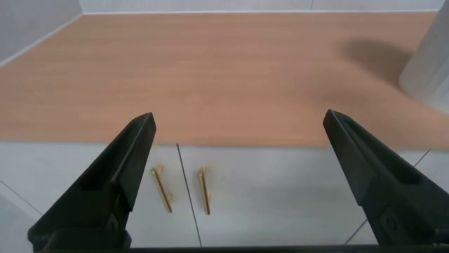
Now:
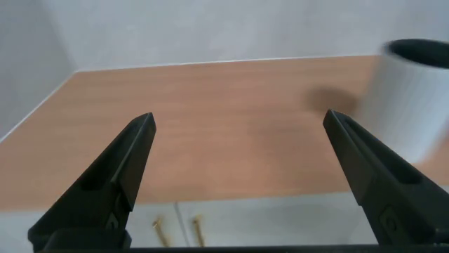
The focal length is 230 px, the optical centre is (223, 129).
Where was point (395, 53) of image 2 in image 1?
out of view
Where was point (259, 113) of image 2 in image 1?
[286, 60]
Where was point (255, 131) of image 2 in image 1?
[280, 77]
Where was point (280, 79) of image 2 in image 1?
[312, 30]
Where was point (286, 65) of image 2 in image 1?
[319, 17]
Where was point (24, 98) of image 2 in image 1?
[21, 31]
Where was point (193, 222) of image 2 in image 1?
[199, 175]
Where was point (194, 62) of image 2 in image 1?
[213, 11]
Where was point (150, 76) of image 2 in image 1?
[162, 21]
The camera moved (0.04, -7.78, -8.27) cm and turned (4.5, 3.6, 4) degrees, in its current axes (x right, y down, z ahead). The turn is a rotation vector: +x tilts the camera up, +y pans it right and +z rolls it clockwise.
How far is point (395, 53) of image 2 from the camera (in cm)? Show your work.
Match in image 1: out of view, so can't triangulate
Depth ≈ 43.7 cm
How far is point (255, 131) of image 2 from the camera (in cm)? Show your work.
Match in image 1: (280, 77)
Lens distortion: small
Corrected for the turn = (280, 77) rotated by (-4.5, -3.6, -4) degrees = (261, 93)
Parallax in y = 93 - 131 = -38 px
Pixels from centre = 93 - 129 = -36 px
Depth = (focal length · move down - pixels from centre · move ahead) / parallax = (230 · (-7.78) - (-36) · (-8.27)) / (-38) = (-1789.4 - 297.72) / (-38) = -2087.12 / (-38) = 54.9 cm
